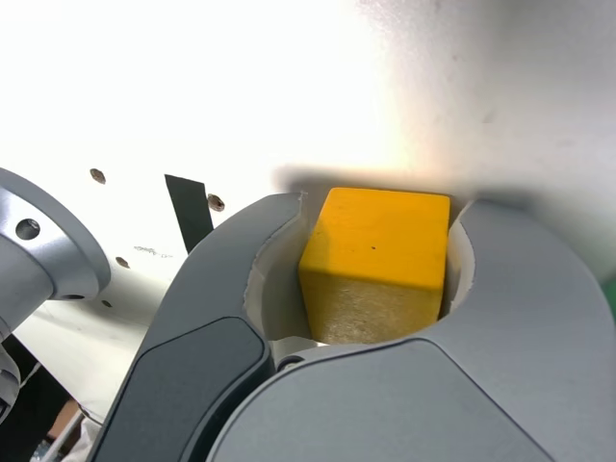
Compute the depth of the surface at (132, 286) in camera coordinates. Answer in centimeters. 24.5 cm
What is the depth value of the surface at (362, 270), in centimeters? 10.2 cm
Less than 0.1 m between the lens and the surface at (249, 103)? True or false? false
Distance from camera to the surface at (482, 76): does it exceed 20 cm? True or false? false
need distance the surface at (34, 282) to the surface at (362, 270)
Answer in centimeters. 20.3 cm
